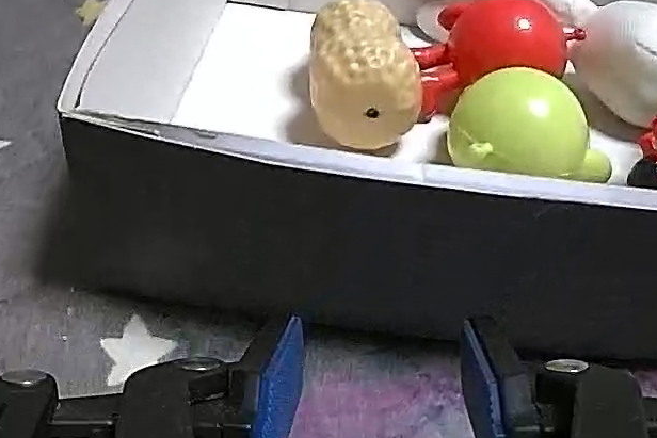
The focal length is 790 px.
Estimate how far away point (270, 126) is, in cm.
31.1
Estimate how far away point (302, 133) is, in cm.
31.0
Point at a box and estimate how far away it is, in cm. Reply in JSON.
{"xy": [486, 277], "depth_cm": 21.7}
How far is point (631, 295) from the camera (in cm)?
22.0
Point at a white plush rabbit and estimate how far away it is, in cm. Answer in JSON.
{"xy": [636, 41], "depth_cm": 31.0}
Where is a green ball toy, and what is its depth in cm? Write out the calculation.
Location: (518, 126)
Edges: (452, 112), (588, 129)
Size in the image = √((588 − 452)² + (129 − 112)²) = 137 px
Actual size ≈ 4.8 cm
Distance = focal length × actual size / size in the image = 790 × 4.8 / 137 = 27.7 cm
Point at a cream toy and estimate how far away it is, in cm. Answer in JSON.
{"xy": [364, 73], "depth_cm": 27.4}
